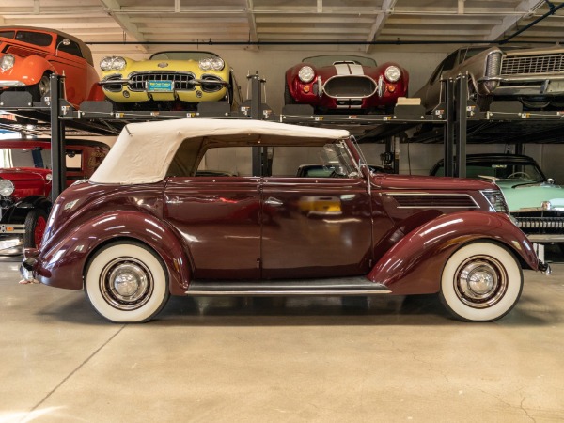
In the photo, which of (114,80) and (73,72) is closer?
(114,80)

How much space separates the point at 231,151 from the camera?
9.63 m

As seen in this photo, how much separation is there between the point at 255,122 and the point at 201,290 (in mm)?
1376

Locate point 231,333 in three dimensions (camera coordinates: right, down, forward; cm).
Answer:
(-36, 88, 312)

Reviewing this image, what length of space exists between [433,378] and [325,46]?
8520 millimetres

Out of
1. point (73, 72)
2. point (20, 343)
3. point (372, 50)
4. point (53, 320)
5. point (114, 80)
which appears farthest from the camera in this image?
point (372, 50)

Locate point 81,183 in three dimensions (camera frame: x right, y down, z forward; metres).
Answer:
(-1.61, -0.22, 3.46)

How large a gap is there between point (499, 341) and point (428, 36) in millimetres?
8119

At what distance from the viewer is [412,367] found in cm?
250

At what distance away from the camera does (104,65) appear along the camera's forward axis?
5.38 m

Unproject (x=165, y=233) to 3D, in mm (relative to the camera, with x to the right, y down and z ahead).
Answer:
(-861, 164, 3201)

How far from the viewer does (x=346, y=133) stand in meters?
3.44

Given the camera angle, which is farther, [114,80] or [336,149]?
[114,80]

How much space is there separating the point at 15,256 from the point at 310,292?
552 cm

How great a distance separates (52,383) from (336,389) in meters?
1.52

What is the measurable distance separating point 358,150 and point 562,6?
647 centimetres

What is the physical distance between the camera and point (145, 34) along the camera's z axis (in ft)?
30.3

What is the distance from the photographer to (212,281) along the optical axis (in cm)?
336

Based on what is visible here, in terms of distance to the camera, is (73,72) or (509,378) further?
(73,72)

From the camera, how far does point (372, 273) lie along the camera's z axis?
328cm

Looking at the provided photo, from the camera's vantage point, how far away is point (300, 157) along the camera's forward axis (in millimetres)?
9742

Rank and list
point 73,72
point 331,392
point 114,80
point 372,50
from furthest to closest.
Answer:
point 372,50 → point 73,72 → point 114,80 → point 331,392

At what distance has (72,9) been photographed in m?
8.17
